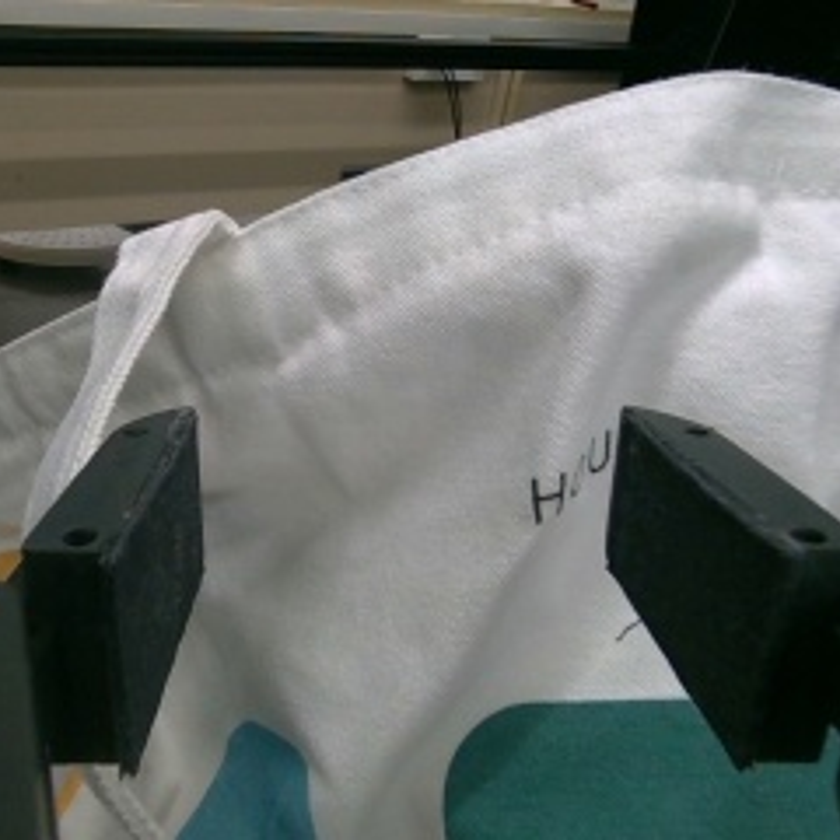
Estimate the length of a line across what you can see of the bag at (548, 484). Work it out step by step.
Physical span ≈ 12.2 cm
Edges: (451, 149), (610, 696)
Span in pixels = √((610 - 451)² + (696 - 149)²) = 570 px
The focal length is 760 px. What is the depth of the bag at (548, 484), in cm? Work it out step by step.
Distance = focal length × physical span / span in pixels = 760 × 12.2 / 570 = 16.3 cm
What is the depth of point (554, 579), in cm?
16.1
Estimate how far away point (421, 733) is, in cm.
15.9
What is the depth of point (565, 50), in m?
1.373
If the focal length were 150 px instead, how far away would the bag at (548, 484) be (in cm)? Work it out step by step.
Distance = focal length × physical span / span in pixels = 150 × 12.2 / 570 = 3.2 cm
